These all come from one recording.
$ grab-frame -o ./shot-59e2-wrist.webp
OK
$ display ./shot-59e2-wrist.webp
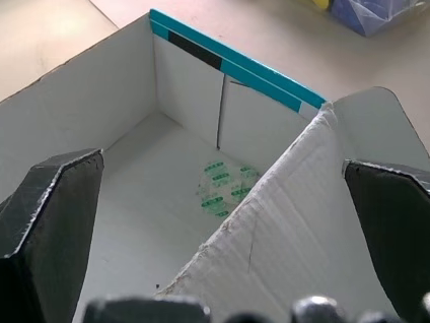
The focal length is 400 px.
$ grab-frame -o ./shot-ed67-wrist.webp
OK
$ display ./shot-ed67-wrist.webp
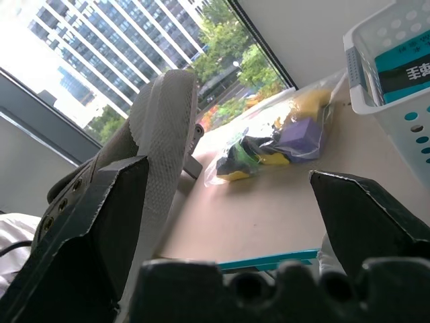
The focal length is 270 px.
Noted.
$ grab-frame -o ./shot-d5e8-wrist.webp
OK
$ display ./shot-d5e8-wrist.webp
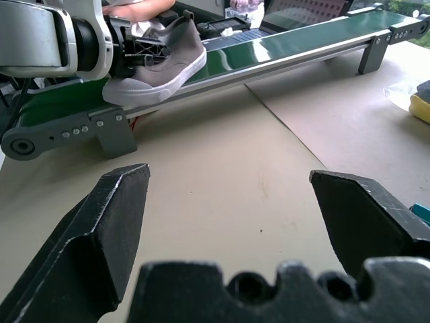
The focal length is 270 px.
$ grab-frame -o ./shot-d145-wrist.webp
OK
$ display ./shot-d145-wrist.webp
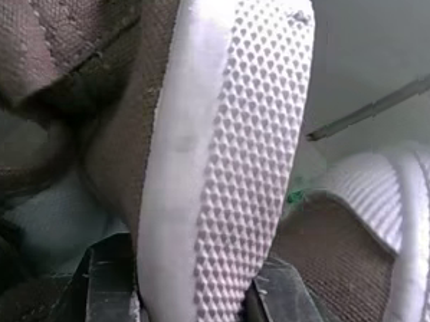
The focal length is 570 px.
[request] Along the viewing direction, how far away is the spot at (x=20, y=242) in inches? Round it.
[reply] roughly 4 inches
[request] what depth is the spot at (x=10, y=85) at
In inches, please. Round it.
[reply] roughly 4 inches
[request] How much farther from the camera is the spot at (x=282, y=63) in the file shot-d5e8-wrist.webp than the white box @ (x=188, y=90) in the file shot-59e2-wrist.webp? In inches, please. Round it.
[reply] 4 inches
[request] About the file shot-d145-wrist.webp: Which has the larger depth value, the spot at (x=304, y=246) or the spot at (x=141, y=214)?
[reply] the spot at (x=304, y=246)
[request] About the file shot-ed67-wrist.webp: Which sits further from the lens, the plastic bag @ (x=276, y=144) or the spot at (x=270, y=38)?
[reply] the spot at (x=270, y=38)
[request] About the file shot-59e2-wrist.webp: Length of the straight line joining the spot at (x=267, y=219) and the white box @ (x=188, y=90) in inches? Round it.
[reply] roughly 6 inches
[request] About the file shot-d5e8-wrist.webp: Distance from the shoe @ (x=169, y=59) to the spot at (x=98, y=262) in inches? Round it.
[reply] roughly 12 inches
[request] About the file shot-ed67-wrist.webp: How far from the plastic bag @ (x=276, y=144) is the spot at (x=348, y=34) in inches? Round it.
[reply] roughly 7 inches
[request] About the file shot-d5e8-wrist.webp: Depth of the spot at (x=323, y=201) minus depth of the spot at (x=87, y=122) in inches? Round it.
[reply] roughly -8 inches
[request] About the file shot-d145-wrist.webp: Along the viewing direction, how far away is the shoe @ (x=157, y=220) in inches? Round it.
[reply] roughly 3 inches
